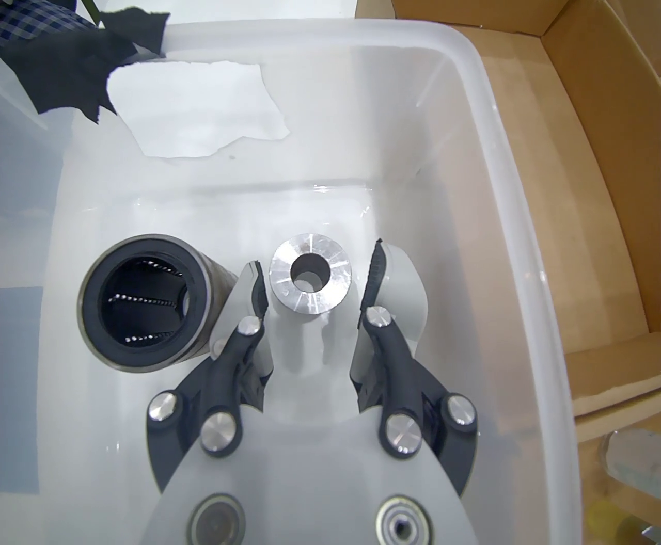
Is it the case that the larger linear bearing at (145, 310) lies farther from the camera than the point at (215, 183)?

No

